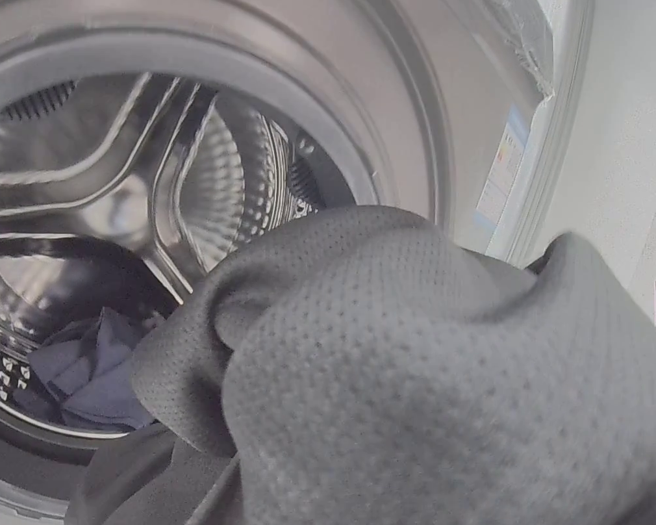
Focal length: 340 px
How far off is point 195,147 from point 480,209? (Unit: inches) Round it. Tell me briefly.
The distance of point 480,209 from point 195,147 is about 13 in.
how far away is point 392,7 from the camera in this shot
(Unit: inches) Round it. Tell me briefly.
Point 392,7 lies at roughly 6 in from the camera.
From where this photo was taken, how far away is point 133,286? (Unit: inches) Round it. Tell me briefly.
The camera is separated from point 133,286 by 16 in.
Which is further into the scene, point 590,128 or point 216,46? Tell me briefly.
Comparing point 590,128 with point 216,46, the object at greater depth is point 590,128.
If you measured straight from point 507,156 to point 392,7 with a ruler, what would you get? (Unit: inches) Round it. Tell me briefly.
The straight-line distance between point 507,156 and point 392,7 is 7 in.
